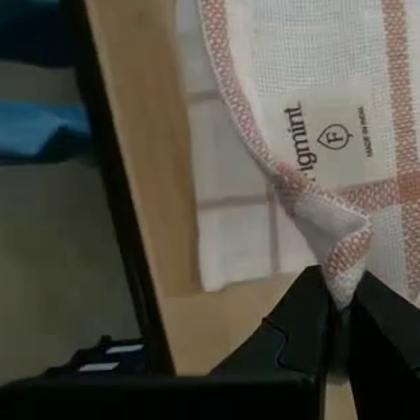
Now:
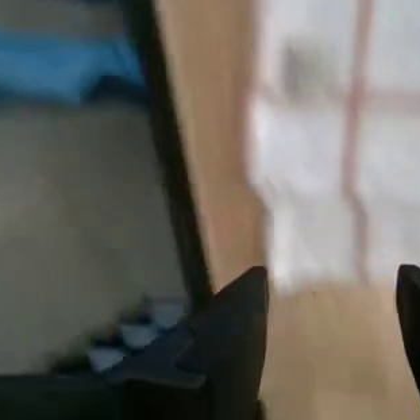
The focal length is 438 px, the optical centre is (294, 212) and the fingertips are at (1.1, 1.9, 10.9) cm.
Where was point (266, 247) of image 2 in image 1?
[200, 260]
